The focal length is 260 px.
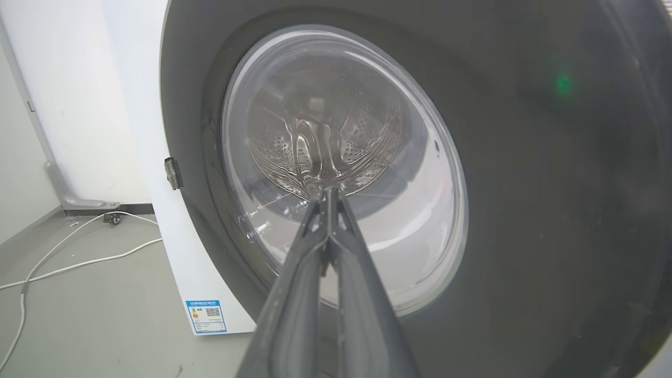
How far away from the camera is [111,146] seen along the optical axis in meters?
0.936

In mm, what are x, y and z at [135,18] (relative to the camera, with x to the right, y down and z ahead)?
(-255, -212, 316)

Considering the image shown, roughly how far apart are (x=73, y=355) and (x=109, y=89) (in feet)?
2.612

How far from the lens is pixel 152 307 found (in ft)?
2.253

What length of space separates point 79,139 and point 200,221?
36.48 inches

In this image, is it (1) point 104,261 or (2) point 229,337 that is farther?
(1) point 104,261

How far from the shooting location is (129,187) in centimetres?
101.9

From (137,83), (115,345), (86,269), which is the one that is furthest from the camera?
(86,269)

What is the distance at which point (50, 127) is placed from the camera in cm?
87.8

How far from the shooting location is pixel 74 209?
1.001 m

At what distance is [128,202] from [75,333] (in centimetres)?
57.2

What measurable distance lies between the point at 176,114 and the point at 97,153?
906mm

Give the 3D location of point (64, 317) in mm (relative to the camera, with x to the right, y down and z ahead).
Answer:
(-722, 361, 643)

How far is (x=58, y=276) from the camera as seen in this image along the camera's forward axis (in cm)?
76.3

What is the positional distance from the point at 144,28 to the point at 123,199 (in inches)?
39.04

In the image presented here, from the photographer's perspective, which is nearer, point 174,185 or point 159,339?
point 174,185

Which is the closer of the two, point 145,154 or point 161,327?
point 145,154

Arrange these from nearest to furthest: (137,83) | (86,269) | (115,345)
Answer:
1. (137,83)
2. (115,345)
3. (86,269)

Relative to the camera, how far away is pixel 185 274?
50.5 centimetres

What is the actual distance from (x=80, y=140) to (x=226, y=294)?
898 mm

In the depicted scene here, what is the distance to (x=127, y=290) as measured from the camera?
0.736 metres

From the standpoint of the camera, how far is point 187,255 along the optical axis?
48.6cm

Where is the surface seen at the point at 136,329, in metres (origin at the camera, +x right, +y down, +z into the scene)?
(-0.501, 0.373, 0.627)
